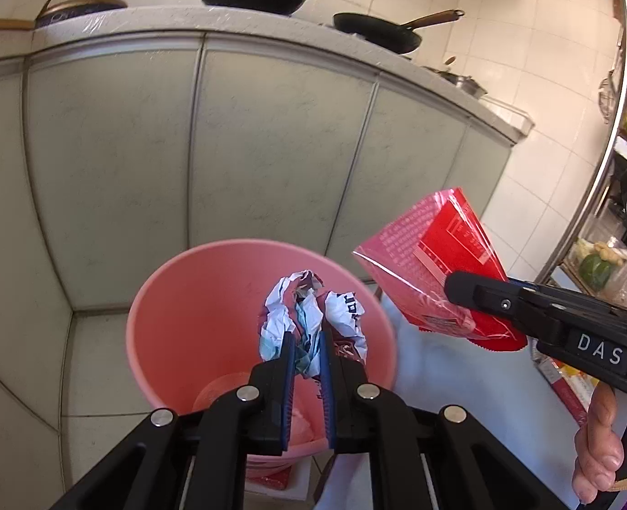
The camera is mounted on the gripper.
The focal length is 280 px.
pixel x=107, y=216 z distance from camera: 49.8 centimeters.
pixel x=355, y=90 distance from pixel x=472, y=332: 60.2 centimeters.
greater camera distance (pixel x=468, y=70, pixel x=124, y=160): Pixel x=468, y=70.
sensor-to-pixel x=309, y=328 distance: 12.5 centimeters.
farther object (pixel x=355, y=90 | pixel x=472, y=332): Pixel x=355, y=90.
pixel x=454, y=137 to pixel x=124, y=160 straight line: 90.9 centimeters.
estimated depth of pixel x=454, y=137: 76.5 centimeters.
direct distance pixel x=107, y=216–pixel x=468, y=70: 156.7 centimeters.
